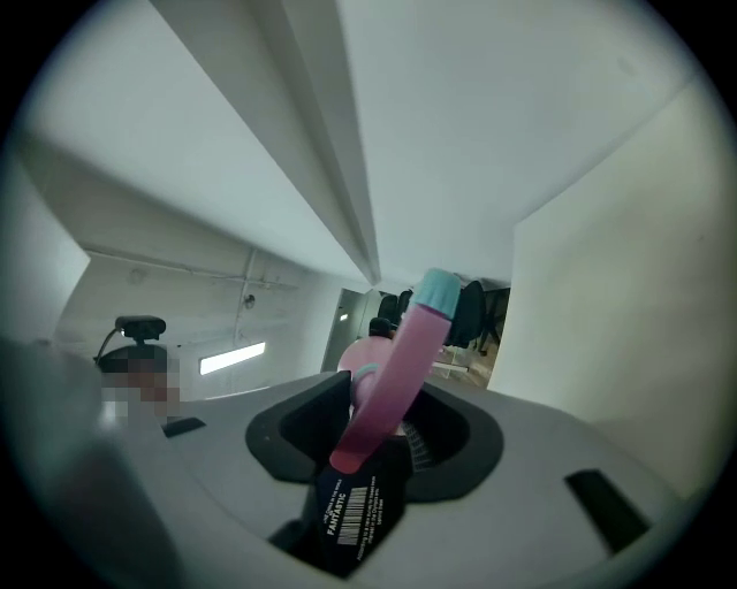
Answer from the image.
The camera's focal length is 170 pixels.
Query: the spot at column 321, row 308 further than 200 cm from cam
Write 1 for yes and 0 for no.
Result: 1
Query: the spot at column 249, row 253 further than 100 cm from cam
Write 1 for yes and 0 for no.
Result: 1
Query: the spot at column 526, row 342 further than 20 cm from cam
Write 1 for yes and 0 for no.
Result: 1
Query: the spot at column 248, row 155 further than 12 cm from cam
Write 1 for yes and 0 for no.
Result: 1
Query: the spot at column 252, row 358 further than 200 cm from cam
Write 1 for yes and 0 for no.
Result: 1
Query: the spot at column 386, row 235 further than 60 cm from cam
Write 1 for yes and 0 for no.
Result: 1
